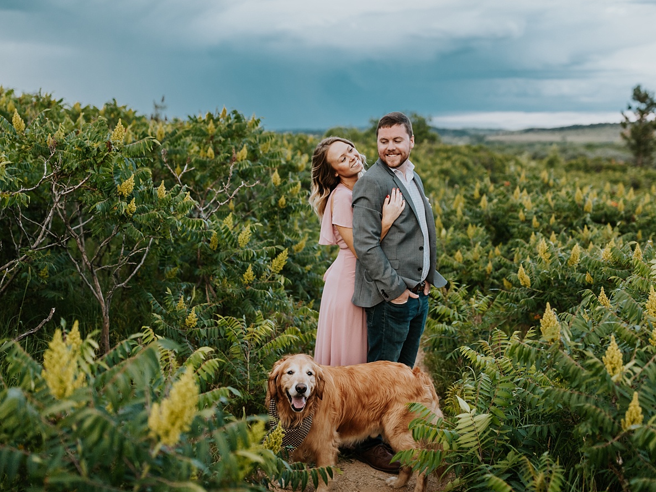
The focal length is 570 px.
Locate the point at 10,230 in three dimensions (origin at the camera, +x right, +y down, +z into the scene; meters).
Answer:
(-3.01, -0.15, 5.59)

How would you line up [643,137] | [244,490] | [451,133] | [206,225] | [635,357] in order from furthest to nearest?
[451,133] → [643,137] → [206,225] → [635,357] → [244,490]

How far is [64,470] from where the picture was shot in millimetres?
2266

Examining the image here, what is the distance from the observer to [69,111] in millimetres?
9624

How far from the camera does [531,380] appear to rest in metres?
3.71

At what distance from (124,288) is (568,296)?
513cm

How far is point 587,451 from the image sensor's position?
3.02 meters

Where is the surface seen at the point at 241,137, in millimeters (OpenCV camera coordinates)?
(-1142, -1437, 7638)

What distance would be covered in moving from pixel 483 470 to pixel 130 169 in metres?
3.56

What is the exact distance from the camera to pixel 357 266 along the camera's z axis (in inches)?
186

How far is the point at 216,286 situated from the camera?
614 cm

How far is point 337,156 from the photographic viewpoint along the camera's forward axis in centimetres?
473

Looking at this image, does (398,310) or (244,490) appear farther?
(398,310)

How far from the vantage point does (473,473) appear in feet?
11.7

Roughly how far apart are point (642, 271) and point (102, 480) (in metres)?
4.01

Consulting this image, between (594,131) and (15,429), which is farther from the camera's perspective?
(594,131)

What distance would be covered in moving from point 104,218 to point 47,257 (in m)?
1.06

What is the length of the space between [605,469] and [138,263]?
4.74 m

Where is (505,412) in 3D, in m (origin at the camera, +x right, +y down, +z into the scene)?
(1.26, 1.18, 3.96)

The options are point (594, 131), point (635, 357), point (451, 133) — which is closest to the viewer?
point (635, 357)

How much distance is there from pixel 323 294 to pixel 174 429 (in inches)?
108

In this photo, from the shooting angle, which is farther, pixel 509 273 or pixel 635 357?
pixel 509 273

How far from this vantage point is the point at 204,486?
2.65 m
